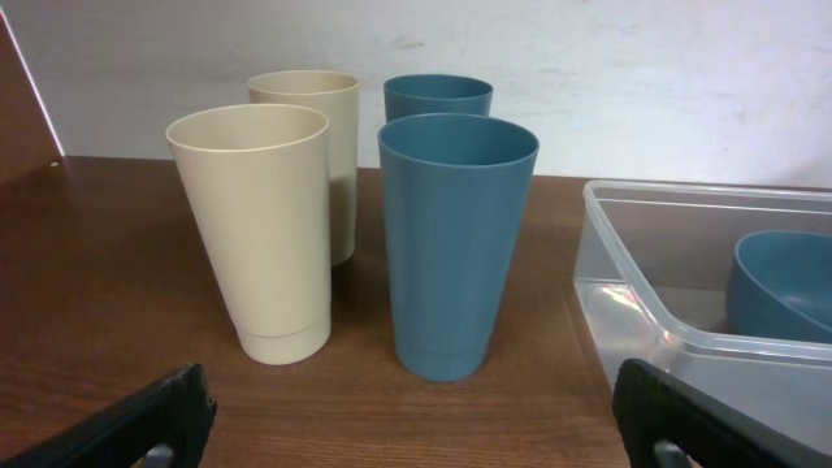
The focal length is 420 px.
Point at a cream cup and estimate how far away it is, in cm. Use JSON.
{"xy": [260, 234], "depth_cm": 24.1}
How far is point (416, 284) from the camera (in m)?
0.252
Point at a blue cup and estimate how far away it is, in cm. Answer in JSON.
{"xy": [454, 241], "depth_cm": 22.6}
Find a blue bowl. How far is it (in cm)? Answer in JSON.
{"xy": [789, 278], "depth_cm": 35.8}
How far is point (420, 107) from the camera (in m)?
0.316
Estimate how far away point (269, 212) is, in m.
0.234
